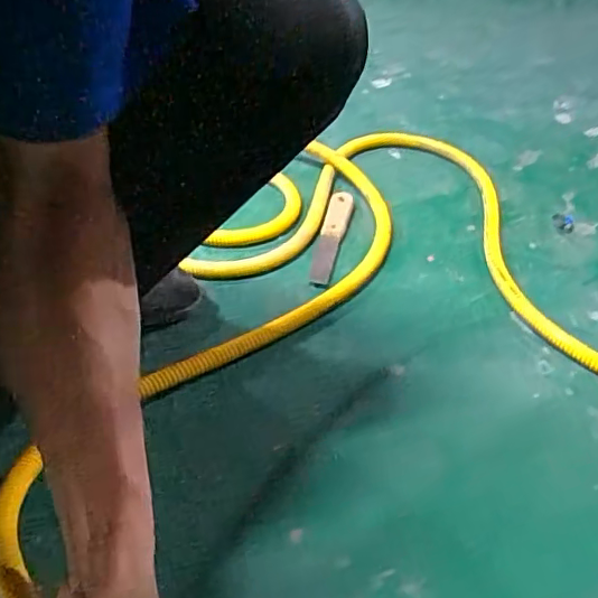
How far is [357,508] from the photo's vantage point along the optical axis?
1.724 ft

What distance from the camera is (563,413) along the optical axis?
0.61 metres

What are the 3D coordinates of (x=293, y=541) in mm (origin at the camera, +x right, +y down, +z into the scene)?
(-4, 193, 496)

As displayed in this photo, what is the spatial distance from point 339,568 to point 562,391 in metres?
0.29

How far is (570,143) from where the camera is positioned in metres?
1.00

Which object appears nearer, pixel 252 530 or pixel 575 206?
pixel 252 530

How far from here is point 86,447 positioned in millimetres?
335

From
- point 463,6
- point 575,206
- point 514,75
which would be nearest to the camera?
point 575,206

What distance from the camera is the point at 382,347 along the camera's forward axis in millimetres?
654

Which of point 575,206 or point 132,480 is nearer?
point 132,480

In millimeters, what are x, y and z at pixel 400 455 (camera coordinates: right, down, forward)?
(93, 143, 570)

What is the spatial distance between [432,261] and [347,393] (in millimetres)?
242

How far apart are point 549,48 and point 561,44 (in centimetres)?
3.4

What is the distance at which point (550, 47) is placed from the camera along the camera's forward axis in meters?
1.39

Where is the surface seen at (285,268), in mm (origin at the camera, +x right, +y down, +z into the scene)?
(-16, -36, 732)

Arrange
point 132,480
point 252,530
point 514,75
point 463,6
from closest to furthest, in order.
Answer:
point 132,480 → point 252,530 → point 514,75 → point 463,6

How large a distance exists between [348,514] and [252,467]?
0.09 meters

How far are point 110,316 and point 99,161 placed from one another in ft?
0.29

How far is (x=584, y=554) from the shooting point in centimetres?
52.6

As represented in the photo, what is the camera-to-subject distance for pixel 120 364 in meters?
0.35

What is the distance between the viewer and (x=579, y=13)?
4.843 feet

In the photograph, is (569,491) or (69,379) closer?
(69,379)

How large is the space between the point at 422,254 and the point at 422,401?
0.23 m
